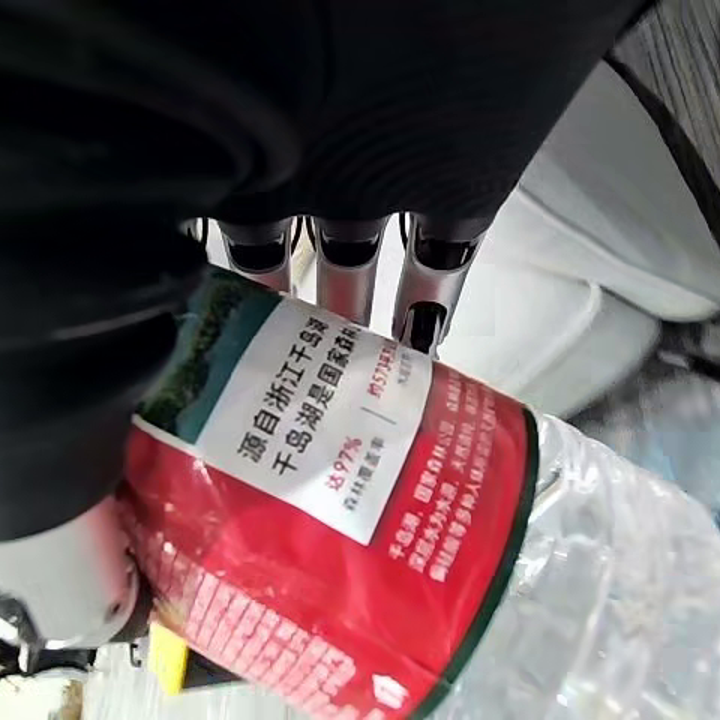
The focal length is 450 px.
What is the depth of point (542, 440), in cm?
9.3
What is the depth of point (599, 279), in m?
0.43
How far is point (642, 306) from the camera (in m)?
0.49
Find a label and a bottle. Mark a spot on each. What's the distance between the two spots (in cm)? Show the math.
Label: pixel (338, 578), depth ≈ 7.9 cm
Bottle: pixel (384, 543), depth ≈ 8.0 cm
Gap in the image plane ≈ 1.0 cm
Depth gap = 8.0 - 7.9 = 0.1 cm
Total distance = √(gap in the image plane² + depth gap²) = √(1.0² + 0.1²) = 1.0 cm
